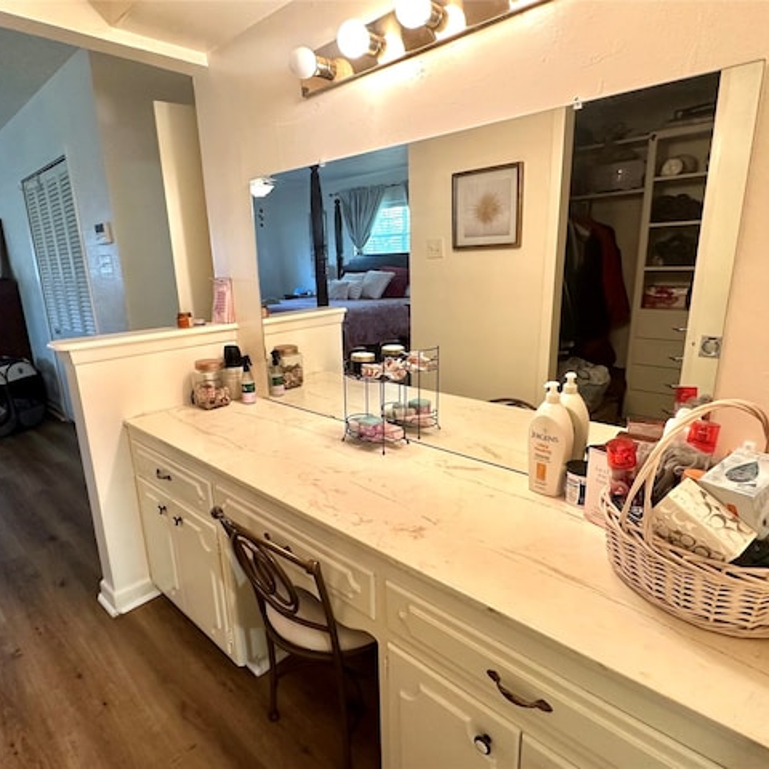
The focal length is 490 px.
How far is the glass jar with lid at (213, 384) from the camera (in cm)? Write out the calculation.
Edge pixels: (210, 358), (210, 409)
True span: about 20.7 cm
Span in pixels = 409 - 358 = 51 px
Depth = focal length * true span / span in pixels = 490 * 20.7 / 51 = 198.9 cm
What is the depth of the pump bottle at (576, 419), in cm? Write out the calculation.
Edge pixels: (569, 371), (582, 459)
True span: about 20.3 cm
Span in pixels = sqrt((582 - 569)^2 + (459 - 371)^2) = 89 px
Depth = focal length * true span / span in pixels = 490 * 20.3 / 89 = 111.8 cm
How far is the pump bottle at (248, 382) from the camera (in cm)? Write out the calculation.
Edge pixels: (247, 355), (249, 403)
True span: about 19.8 cm
Span in pixels = sqrt((249 - 247)^2 + (403 - 355)^2) = 48 px
Depth = focal length * true span / span in pixels = 490 * 19.8 / 48 = 202.1 cm
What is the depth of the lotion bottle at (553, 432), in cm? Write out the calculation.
Edge pixels: (550, 381), (550, 497)
True span: about 26.0 cm
Span in pixels = 497 - 381 = 116 px
Depth = focal length * true span / span in pixels = 490 * 26.0 / 116 = 109.8 cm
